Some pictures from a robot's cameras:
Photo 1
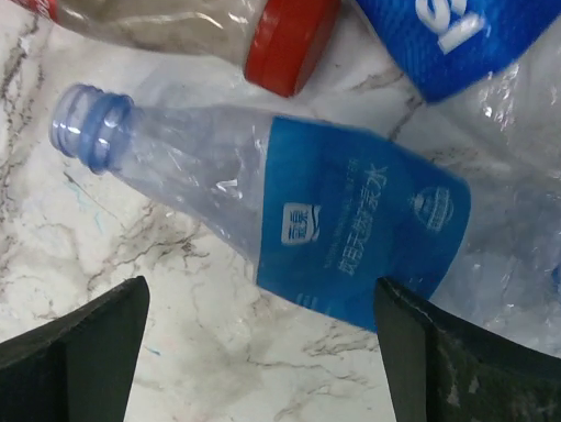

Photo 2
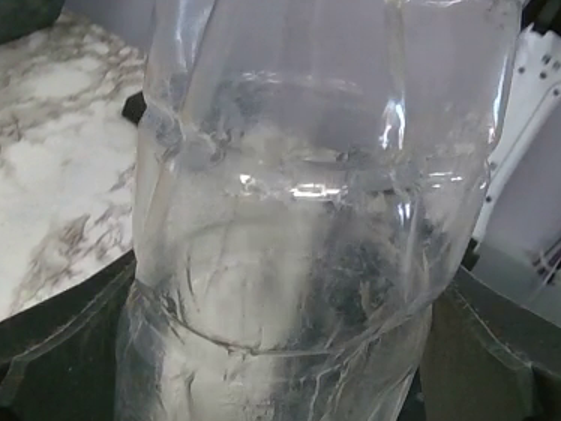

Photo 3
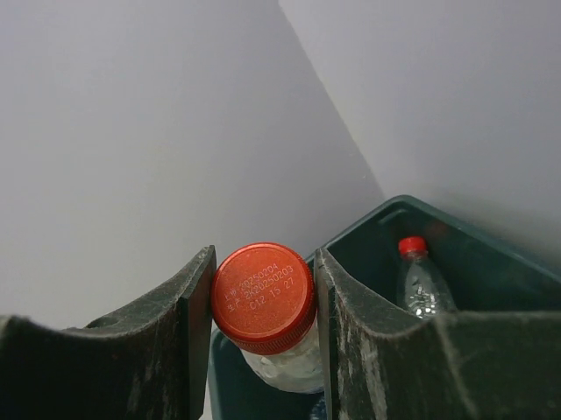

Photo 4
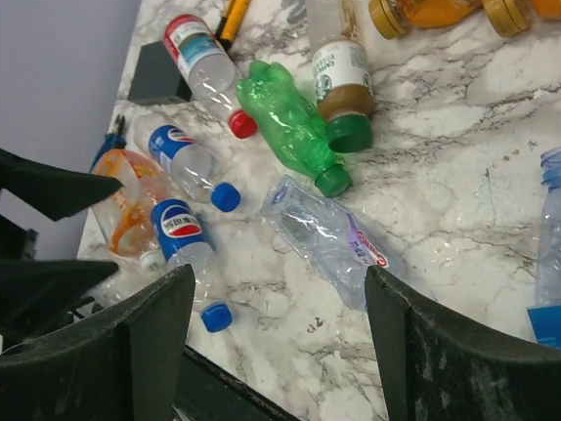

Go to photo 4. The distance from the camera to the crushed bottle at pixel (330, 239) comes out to 36 centimeters.
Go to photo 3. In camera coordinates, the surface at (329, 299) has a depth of 10 centimeters.
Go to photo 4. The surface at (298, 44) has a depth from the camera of 45 centimeters.
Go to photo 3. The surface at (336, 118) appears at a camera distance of 50 centimeters.
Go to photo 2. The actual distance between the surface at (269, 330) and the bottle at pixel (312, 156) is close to 3 centimeters.
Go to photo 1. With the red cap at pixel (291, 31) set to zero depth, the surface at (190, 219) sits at 7 centimeters.
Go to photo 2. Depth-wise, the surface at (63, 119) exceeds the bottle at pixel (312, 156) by 51 centimeters.
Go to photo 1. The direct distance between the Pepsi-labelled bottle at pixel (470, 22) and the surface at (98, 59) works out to 16 centimeters.
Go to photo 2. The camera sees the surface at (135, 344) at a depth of 11 centimeters.
